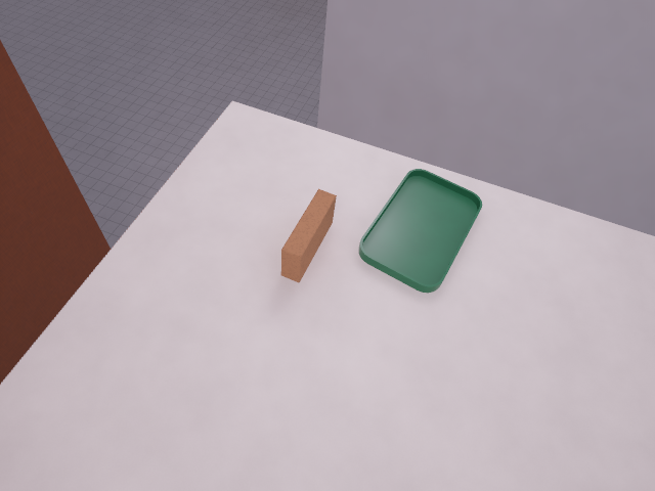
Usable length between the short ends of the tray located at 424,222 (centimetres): 13
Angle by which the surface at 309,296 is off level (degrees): 0
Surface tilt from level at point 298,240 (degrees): 0
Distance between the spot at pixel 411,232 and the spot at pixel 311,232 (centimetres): 11
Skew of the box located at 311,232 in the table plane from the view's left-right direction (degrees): 67
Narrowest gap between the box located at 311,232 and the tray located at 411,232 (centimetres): 3
